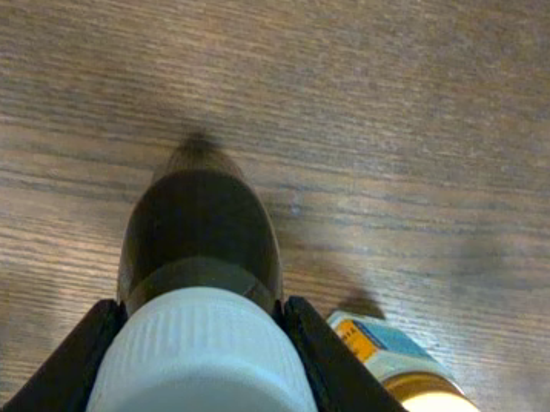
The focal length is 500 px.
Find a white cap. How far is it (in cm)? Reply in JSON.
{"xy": [200, 365], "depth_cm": 5.7}
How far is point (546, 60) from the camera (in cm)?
18.3
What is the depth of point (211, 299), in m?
0.069
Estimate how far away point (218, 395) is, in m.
0.056
